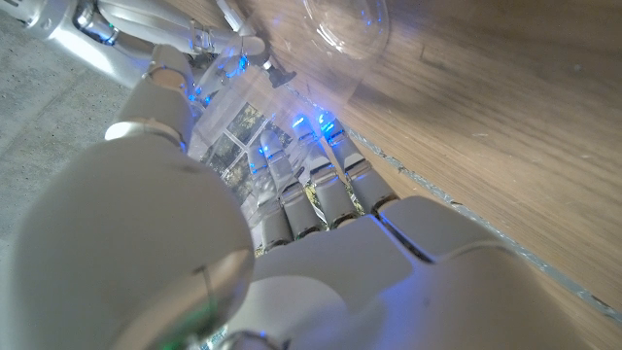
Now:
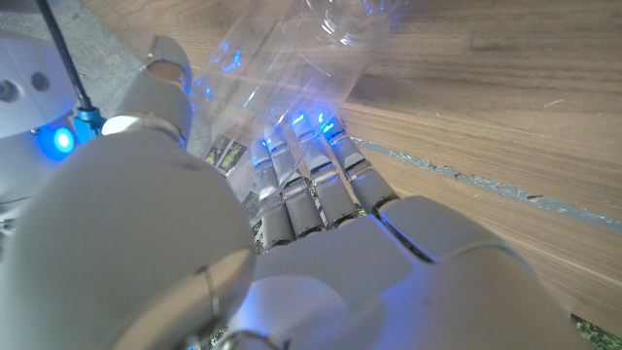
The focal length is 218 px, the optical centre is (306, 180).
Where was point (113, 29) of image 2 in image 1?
out of view
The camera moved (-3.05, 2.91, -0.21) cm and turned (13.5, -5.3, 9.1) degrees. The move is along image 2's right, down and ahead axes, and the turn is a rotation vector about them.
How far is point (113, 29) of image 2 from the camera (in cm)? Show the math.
Same point in image 1: out of view, so can't triangulate
Depth by eye ~ 58.8 cm
